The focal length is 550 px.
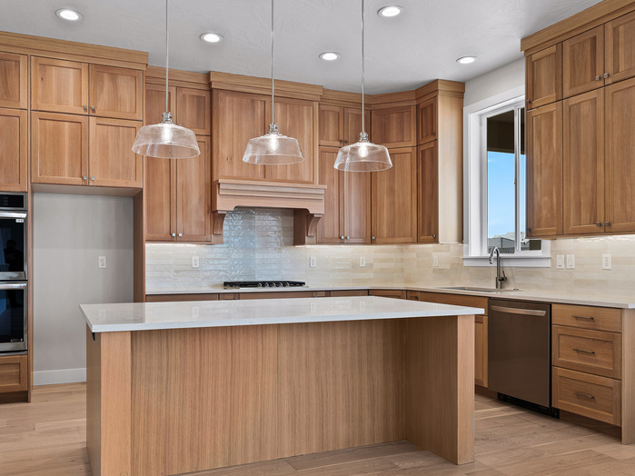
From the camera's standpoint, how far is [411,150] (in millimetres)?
5592

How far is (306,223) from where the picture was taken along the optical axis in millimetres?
5377

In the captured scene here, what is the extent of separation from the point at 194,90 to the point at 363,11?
1845 millimetres

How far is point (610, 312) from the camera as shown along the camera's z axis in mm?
3425

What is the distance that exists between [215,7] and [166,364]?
7.95 feet

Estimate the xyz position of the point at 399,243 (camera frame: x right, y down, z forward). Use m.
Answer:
(0.80, 0.07, 5.56)

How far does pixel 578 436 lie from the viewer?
3465 millimetres

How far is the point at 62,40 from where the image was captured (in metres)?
4.16

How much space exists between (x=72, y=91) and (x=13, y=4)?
0.76m

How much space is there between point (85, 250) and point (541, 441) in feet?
12.7

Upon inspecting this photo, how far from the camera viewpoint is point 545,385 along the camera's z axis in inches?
151

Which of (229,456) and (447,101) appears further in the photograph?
(447,101)

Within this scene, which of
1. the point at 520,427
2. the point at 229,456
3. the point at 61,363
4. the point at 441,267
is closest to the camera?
the point at 229,456

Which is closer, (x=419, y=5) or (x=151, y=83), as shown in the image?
(x=419, y=5)

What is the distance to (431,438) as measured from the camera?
307cm

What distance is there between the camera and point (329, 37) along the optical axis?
4246 millimetres

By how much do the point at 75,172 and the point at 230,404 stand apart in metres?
2.46

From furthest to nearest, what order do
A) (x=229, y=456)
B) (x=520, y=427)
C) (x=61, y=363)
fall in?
(x=61, y=363), (x=520, y=427), (x=229, y=456)

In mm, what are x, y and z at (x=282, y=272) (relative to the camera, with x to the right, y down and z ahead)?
(-358, 358, 5544)

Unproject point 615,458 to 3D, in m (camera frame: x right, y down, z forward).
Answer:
(1.62, 1.21, 3.08)

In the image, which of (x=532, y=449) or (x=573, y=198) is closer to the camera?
(x=532, y=449)

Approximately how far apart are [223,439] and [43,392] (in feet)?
7.79

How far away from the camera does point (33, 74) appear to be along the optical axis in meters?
4.10
